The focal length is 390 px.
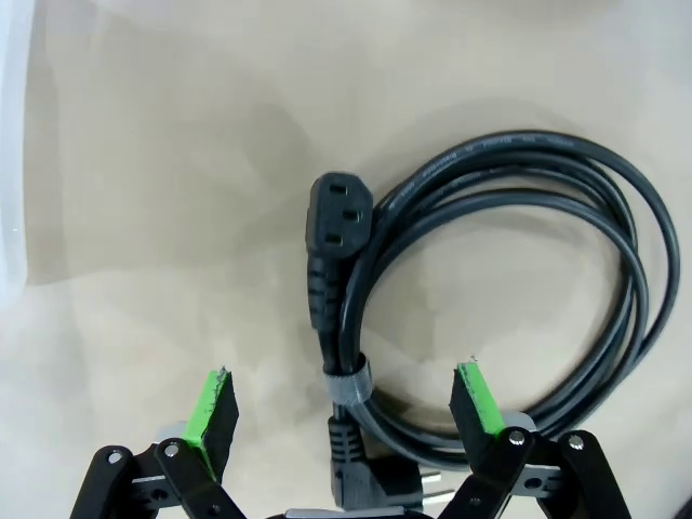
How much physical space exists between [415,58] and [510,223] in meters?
0.072

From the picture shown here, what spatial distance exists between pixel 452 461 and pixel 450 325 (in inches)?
2.64

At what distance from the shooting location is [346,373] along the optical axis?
140 mm

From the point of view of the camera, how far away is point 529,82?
12.7 centimetres

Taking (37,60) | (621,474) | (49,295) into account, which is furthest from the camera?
(621,474)

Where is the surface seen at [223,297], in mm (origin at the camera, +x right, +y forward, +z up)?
(-49, 153, -13)

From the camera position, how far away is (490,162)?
0.128 meters

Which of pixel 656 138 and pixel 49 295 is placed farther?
pixel 49 295

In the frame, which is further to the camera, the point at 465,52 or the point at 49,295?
the point at 49,295

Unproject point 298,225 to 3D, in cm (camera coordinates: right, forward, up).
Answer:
(-1.7, 14.5, 1.5)

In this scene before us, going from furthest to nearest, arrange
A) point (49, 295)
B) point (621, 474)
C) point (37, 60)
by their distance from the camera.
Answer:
point (621, 474)
point (49, 295)
point (37, 60)

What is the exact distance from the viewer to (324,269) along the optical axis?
13.0 cm

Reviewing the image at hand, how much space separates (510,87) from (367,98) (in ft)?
0.181

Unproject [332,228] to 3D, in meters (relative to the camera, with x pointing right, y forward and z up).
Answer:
(-0.003, 0.104, 0.010)

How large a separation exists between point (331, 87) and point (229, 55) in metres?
0.041

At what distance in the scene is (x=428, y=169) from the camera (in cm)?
12.6

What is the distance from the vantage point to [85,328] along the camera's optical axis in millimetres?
159

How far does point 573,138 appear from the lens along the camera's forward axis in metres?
0.120

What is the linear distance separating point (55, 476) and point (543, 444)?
30.0cm

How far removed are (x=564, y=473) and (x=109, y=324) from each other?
0.612 ft

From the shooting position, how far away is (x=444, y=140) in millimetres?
135

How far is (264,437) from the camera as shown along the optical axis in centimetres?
17.2
